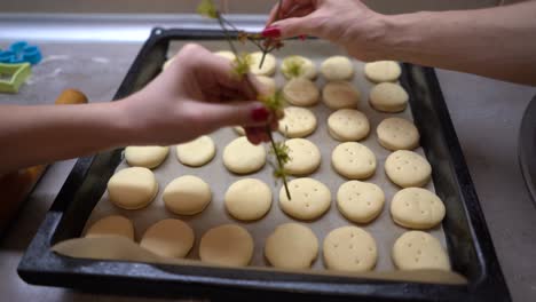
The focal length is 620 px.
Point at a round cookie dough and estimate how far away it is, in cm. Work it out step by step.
Position in the image: (419, 252)
Opposite edges: (393, 247), (448, 257)
Size in pixels = √((448 − 393)² + (257 − 247)²) = 56 px
Physical size ≈ 4.9 cm
Distance = focal length × physical size / size in pixels = 620 × 4.9 / 56 = 54.2 cm
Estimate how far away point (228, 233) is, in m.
0.559
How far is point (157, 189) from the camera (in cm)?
61.1
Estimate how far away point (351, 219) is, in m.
0.578
